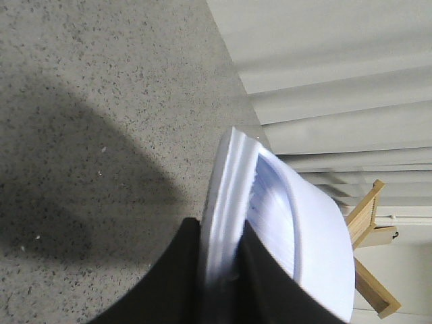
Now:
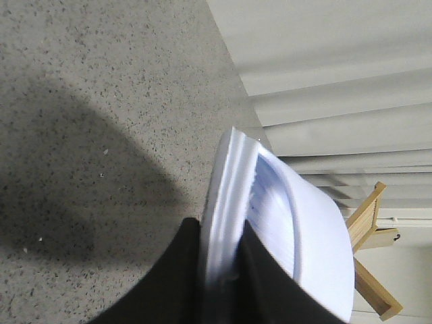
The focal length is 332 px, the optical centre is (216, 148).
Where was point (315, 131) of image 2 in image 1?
[314, 129]
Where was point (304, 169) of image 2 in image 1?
[303, 167]
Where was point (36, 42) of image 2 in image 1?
[33, 38]
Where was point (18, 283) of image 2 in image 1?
[15, 281]
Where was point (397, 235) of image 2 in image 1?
[396, 233]
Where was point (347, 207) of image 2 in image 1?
[346, 205]
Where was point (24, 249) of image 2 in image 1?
[21, 247]
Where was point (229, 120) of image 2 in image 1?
[228, 118]
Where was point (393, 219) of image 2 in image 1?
[391, 217]
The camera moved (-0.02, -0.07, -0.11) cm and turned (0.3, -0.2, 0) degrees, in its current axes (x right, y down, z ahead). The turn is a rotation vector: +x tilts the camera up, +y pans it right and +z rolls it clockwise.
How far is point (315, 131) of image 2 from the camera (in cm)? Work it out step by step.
Same point in image 1: (314, 129)
Lens distortion: small
With the camera's turn undone = (314, 129) rotated by (-0.3, 0.2, 0) degrees = (315, 131)
Shift in x = 315 − 315 = 0 px, too small to triangulate
Estimated depth ≈ 79.3 cm
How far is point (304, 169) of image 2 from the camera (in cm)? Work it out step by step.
Same point in image 1: (303, 167)
Lens distortion: small
With the camera's turn undone = (303, 167) rotated by (-0.3, 0.2, 0) degrees = (304, 169)
Shift in x = 304 − 304 = 0 px, too small to triangulate
Estimated depth ≈ 101.0 cm
